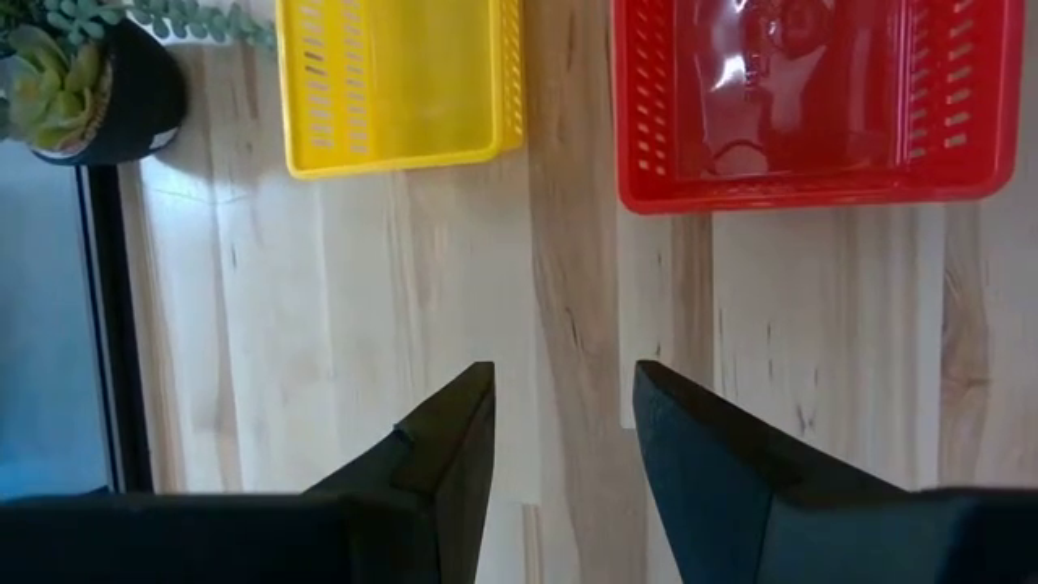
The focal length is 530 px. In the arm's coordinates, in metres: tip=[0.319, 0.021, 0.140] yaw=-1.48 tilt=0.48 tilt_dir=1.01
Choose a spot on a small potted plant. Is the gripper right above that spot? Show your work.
Small potted plant: pixel (91, 80)
Where the gripper would land: (667, 316)
Error right in the image ≈ -0.303 m
Error up in the image ≈ 0.127 m
Image right, in the arm's axes = (cos(yaw), sin(yaw)) = (cos(-1.48), sin(-1.48)) = (0.091, -0.996)
Image up, in the arm's axes = (-sin(yaw), cos(yaw)) = (0.996, 0.091)
Move = error right × image right + error up × image up = -0.303 × (0.091, -0.996) + 0.127 × (0.996, 0.091) = (0.099, 0.313) m
Target = tip + move = (0.319, 0.021) + (0.099, 0.313) = (0.418, 0.334) m
Length of the move = √(0.099² + 0.313²) = 0.328 m
Lined up (within 0.02 m)? 0.328 ≥ 0.02, so no
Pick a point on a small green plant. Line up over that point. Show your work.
Small green plant: pixel (52, 75)
Where the gripper would land: (667, 316)
Error right in the image ≈ -0.312 m
Error up in the image ≈ 0.127 m
Image right, in the arm's axes = (cos(yaw), sin(yaw)) = (cos(-1.48), sin(-1.48)) = (0.091, -0.996)
Image up, in the arm's axes = (-sin(yaw), cos(yaw)) = (0.996, 0.091)
Move = error right × image right + error up × image up = -0.312 × (0.091, -0.996) + 0.127 × (0.996, 0.091) = (0.098, 0.322) m
Target = tip + move = (0.319, 0.021) + (0.098, 0.322) = (0.417, 0.343) m
Length of the move = √(0.098² + 0.322²) = 0.337 m
Lined up already (within 0.02 m)? 0.337 ≥ 0.02, so no
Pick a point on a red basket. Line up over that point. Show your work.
Red basket: pixel (802, 103)
Where the gripper would land: (667, 316)
Error right in the image ≈ 0.055 m
Error up in the image ≈ 0.093 m
Image right, in the arm's axes = (cos(yaw), sin(yaw)) = (cos(-1.48), sin(-1.48)) = (0.091, -0.996)
Image up, in the arm's axes = (-sin(yaw), cos(yaw)) = (0.996, 0.091)
Move = error right × image right + error up × image up = 0.055 × (0.091, -0.996) + 0.093 × (0.996, 0.091) = (0.098, -0.046) m
Target = tip + move = (0.319, 0.021) + (0.098, -0.046) = (0.417, -0.025) m
Length of the move = √(0.098² + (-0.046)²) = 0.108 m
Lined up already (within 0.02 m)? 0.108 ≥ 0.02, so no
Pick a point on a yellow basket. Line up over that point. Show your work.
Yellow basket: pixel (401, 67)
Where the gripper would land: (667, 316)
Error right in the image ≈ -0.143 m
Error up in the image ≈ 0.134 m
Image right, in the arm's axes = (cos(yaw), sin(yaw)) = (cos(-1.48), sin(-1.48)) = (0.091, -0.996)
Image up, in the arm's axes = (-sin(yaw), cos(yaw)) = (0.996, 0.091)
Move = error right × image right + error up × image up = -0.143 × (0.091, -0.996) + 0.134 × (0.996, 0.091) = (0.120, 0.155) m
Target = tip + move = (0.319, 0.021) + (0.120, 0.155) = (0.439, 0.176) m
Length of the move = √(0.120² + 0.155²) = 0.196 m
Lined up already (within 0.02 m)? 0.196 ≥ 0.02, so no
